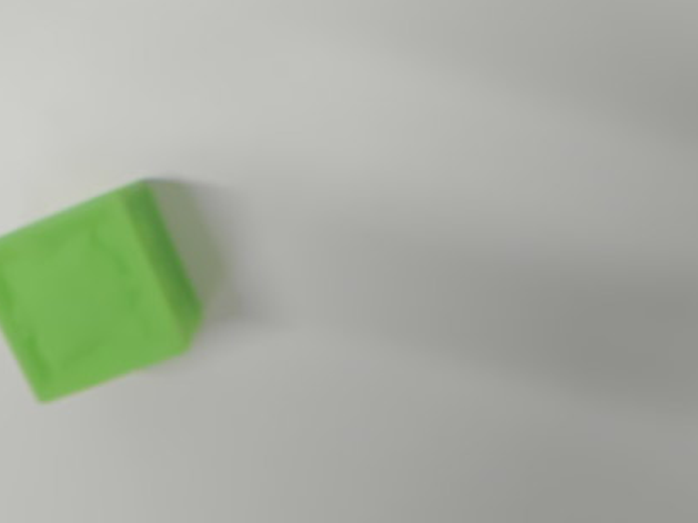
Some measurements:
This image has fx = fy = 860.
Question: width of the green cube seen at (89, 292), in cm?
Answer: 6.7

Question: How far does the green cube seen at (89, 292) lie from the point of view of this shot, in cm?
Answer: 27.8

